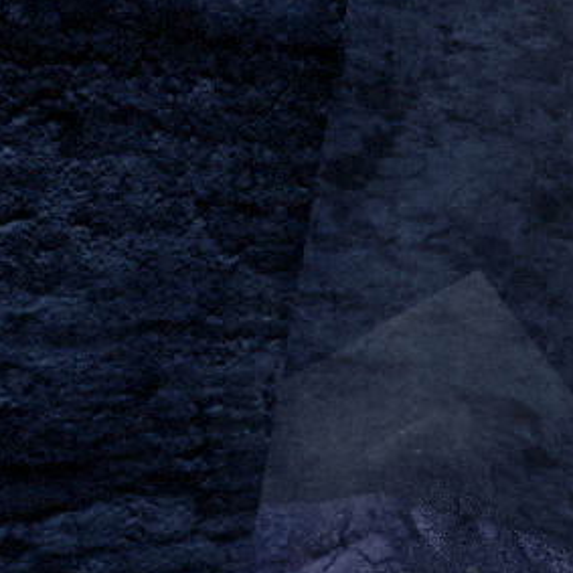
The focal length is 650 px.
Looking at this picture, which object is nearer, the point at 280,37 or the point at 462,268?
the point at 280,37

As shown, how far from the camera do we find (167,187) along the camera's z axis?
46.1 inches

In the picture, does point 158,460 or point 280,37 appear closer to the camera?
point 280,37

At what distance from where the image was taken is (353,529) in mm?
5318

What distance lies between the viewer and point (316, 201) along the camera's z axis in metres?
3.99

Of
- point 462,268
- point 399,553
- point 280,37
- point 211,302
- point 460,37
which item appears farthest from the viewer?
point 399,553

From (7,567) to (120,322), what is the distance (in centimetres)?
69

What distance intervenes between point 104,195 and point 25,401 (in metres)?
0.48

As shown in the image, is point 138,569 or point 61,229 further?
point 138,569

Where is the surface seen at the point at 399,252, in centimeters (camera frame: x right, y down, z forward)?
(77, -24, 428)

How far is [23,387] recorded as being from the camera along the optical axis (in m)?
1.38

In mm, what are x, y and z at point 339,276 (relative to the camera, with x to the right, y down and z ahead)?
(368, -90, 4336)

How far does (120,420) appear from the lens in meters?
1.46

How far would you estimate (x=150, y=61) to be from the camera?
1.04 metres

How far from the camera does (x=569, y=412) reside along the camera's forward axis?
180 inches

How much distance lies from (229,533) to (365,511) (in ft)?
13.2

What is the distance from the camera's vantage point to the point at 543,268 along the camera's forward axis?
420 centimetres

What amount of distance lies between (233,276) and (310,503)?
4.59 metres

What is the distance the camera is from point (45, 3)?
0.97 meters

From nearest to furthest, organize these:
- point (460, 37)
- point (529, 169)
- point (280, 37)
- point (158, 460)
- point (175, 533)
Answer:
point (280, 37) → point (158, 460) → point (175, 533) → point (460, 37) → point (529, 169)

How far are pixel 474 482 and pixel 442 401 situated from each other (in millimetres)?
731

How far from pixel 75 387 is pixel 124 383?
0.29 feet

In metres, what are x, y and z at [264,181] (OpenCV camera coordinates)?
(-0.04, -0.20, 1.19)
